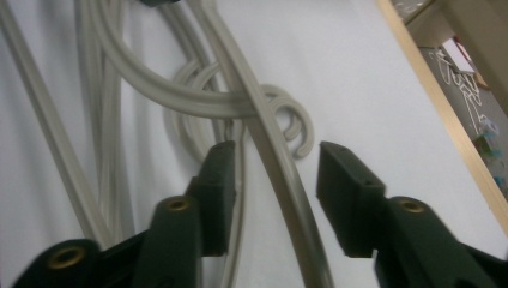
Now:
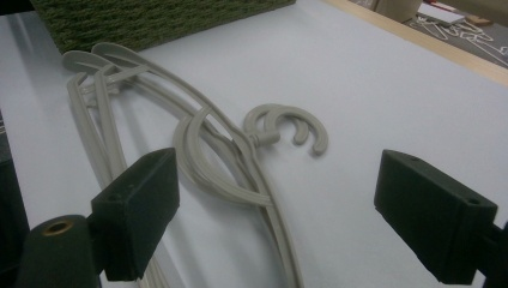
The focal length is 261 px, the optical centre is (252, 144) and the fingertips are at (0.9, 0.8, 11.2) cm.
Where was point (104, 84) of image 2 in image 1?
out of view
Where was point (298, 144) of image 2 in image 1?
[286, 139]
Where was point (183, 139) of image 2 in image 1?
[185, 83]
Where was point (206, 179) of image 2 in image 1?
[190, 135]
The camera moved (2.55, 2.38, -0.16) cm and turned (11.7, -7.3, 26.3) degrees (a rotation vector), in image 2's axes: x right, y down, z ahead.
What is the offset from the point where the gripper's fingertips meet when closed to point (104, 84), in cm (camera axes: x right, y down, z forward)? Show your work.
Match in image 1: out of view, so can't triangulate
Depth by eye ≈ 27.6 cm
Right of the camera ≈ -15.8 cm
Down from the camera ≈ -6.4 cm
From the fingertips = (right, down, depth) − fingertips = (-15.8, -6.4, 27.6) − (0.9, 0.8, 11.2) = (-16.7, -7.2, 16.4) cm
Would the fingertips close on that exact spot? no
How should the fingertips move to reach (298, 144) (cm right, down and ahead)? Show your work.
Match in image 1: (286, 139)
Lens distortion: small
Without the rotation = (286, 139) rotated by (-11.7, 7.3, -26.3) degrees = (326, 169)
Disparity in x = 326 − 298 = 28 px
Pixels from centre = 326 − 252 = 74 px
Depth = (focal length × move right − pixels from centre × move ahead) ÷ disparity = (261 × 2.55 − 74 × (-0.16)) ÷ 28 = (665.55 − (-11.84)) ÷ 28 = 677.39 ÷ 28 = 24.2 cm
Right of the camera = (x − centre x) × depth ÷ focal length = (298 − 252) × 24.2 ÷ 261 = 4.3 cm
Down from the camera = (y − centre y) × depth ÷ focal length = (144 − 144) × 24.2 ÷ 261 = 0.0 cm
From the fingertips = (right, down, depth) − fingertips = (4.3, 0.0, 24.2) − (0.9, 0.8, 11.2) = (3.4, -0.8, 13.0) cm
Would the fingertips close on that exact spot? no
